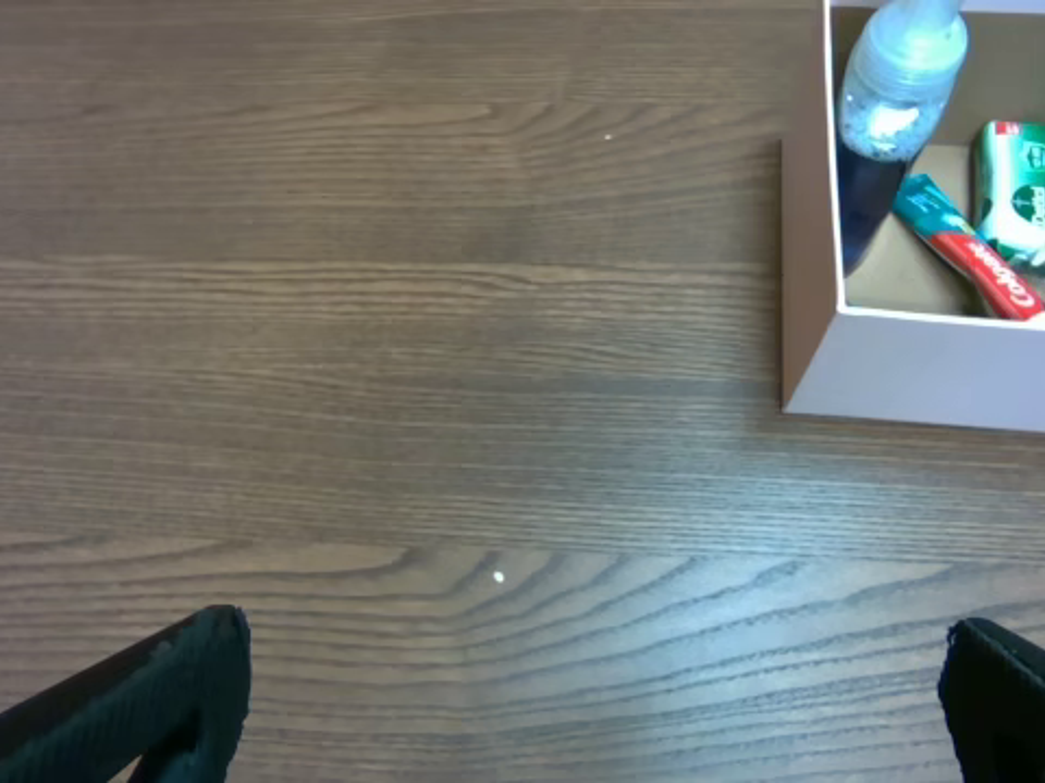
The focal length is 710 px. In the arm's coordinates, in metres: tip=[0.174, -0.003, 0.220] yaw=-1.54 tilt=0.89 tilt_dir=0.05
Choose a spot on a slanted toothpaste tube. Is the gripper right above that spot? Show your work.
Slanted toothpaste tube: at (928, 209)
Spot straight below the gripper: (607, 694)
Offset right in the picture ≈ 0.176 m
Offset up in the picture ≈ 0.247 m
Picture right, in the arm's axes = (cos(yaw), sin(yaw)) = (cos(-1.54), sin(-1.54)) = (0.031, -1.000)
Picture up, in the arm's axes = (-sin(yaw), cos(yaw)) = (1.000, 0.031)
Move = offset right × picture right + offset up × picture up = 0.176 × (0.031, -1.000) + 0.247 × (1.000, 0.031) = (0.252, -0.168) m
New position = tip + move = (0.174, -0.003) + (0.252, -0.168) = (0.426, -0.171) m
Distance to move = √(0.252² + (-0.168)²) = 0.303 m
Lined up (within 0.02 m)? 0.303 ≥ 0.02, so no
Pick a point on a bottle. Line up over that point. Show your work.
Bottle: at (913, 42)
Spot straight below the gripper: (607, 694)
Offset right in the picture ≈ 0.121 m
Offset up in the picture ≈ 0.237 m
Picture right, in the arm's axes = (cos(yaw), sin(yaw)) = (cos(-1.54), sin(-1.54)) = (0.031, -1.000)
Picture up, in the arm's axes = (-sin(yaw), cos(yaw)) = (1.000, 0.031)
Move = offset right × picture right + offset up × picture up = 0.121 × (0.031, -1.000) + 0.237 × (1.000, 0.031) = (0.241, -0.114) m
New position = tip + move = (0.174, -0.003) + (0.241, -0.114) = (0.415, -0.117) m
Distance to move = √(0.241² + (-0.114)²) = 0.267 m
Lined up already (within 0.02 m)? 0.267 ≥ 0.02, so no
